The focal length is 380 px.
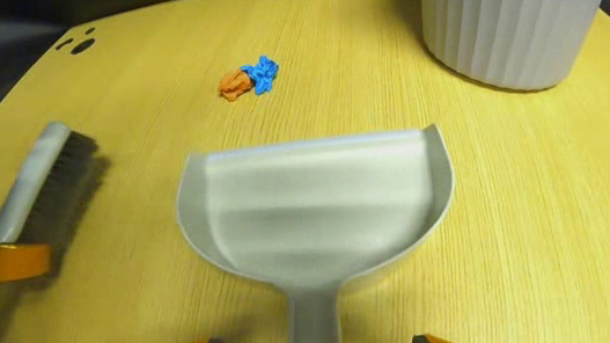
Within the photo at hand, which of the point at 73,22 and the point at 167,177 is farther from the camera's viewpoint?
the point at 73,22

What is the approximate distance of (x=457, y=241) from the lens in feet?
0.809

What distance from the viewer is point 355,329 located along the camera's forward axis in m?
0.218

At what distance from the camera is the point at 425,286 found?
23.0 centimetres

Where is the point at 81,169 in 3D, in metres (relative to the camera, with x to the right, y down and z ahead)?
(-0.202, -0.004, 0.291)

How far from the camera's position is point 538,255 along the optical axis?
0.745 ft

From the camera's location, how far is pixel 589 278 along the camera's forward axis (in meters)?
0.206

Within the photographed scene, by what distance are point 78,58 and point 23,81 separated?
0.143 meters

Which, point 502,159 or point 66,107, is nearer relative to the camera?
point 502,159

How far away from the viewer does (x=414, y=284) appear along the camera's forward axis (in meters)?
0.232

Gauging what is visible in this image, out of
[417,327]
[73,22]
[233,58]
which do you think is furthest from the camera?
[73,22]

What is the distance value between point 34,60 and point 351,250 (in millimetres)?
794

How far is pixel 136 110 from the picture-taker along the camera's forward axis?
1.323 ft

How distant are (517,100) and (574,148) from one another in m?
0.084

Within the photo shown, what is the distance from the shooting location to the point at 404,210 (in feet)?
0.873

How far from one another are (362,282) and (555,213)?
0.170 m

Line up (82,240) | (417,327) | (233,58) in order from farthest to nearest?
(233,58) → (82,240) → (417,327)

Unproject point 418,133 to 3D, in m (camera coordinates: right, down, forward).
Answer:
(0.095, -0.036, 0.299)

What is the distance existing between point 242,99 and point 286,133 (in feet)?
0.267

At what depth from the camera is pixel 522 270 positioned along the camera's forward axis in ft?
0.732

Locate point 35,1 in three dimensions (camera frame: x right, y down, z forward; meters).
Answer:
(-0.571, -0.415, 0.548)

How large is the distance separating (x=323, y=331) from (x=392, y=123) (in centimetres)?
22.0

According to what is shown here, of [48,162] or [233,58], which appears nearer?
[48,162]
